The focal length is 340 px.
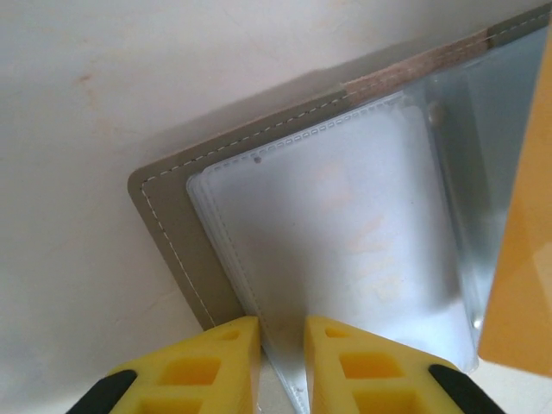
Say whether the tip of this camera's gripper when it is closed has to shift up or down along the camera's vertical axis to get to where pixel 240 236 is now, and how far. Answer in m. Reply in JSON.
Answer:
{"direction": "up", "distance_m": 0.027}

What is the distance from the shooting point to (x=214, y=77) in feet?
0.278

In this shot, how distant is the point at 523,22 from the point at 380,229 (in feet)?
0.244

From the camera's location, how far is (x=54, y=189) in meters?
0.082

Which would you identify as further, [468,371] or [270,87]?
[468,371]

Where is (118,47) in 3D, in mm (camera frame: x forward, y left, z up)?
(79, 37, 38)

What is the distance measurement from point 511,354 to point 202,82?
10.4 centimetres

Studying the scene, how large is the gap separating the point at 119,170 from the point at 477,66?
101mm

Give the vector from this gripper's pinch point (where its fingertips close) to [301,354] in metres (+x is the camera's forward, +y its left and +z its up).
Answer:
(0.004, -0.006, -0.008)

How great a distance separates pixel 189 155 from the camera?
8.6 cm

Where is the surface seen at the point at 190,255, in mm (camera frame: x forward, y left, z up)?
(89, 23, -13)

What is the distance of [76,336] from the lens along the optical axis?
0.091 metres

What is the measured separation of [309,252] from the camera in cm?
9.0

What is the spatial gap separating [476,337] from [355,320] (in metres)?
0.045

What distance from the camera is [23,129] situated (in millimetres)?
79

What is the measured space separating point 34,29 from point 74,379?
90 mm

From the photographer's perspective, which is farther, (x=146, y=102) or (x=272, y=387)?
(x=272, y=387)

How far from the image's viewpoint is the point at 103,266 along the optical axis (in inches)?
3.49

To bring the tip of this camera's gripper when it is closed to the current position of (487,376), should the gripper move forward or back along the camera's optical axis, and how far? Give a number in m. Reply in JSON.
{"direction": "forward", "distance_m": 0.032}

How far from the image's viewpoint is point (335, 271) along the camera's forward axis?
93 millimetres

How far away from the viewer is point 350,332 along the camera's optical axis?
0.258 ft

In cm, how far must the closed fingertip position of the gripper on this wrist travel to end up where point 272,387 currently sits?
2.3

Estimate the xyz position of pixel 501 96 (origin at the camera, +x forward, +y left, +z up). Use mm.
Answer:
(98, -66, 32)

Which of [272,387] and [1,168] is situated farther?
[272,387]
